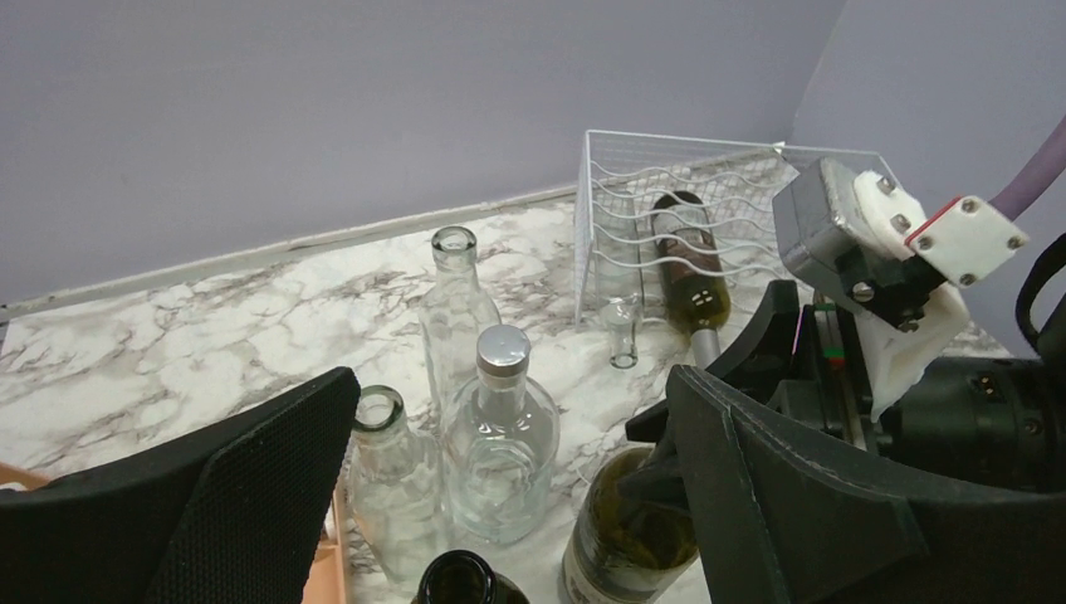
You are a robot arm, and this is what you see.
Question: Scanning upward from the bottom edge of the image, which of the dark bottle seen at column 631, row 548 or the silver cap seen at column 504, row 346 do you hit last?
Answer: the silver cap

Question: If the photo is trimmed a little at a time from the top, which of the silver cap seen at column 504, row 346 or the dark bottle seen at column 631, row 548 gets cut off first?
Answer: the silver cap

